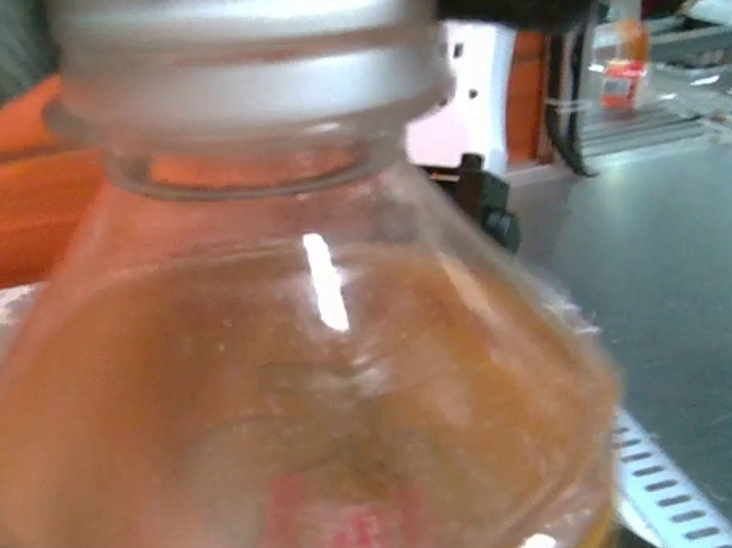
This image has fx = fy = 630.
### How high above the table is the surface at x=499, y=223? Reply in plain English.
Relative to the table, the height of the surface at x=499, y=223 is 0.125 m.

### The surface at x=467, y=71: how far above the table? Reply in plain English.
Measured up from the table, the surface at x=467, y=71 is at 0.206 m.

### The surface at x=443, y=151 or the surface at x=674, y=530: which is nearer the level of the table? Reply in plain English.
The one that's lower is the surface at x=674, y=530.

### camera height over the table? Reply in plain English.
The camera is 0.301 m above the table.

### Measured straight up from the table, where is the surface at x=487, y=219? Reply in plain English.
Relative to the table, the height of the surface at x=487, y=219 is 0.128 m.

